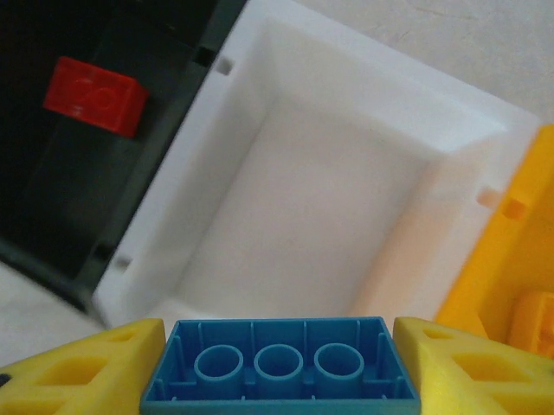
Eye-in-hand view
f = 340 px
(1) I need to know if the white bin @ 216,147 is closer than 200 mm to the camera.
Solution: yes
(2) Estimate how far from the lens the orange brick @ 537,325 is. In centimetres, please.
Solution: It's 17.3 cm away.
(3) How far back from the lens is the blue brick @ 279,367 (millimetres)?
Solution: 95 mm.
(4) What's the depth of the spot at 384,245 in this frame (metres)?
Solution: Approximately 0.201 m.
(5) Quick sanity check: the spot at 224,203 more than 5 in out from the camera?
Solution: yes
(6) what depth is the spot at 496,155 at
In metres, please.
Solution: That's 0.127 m.
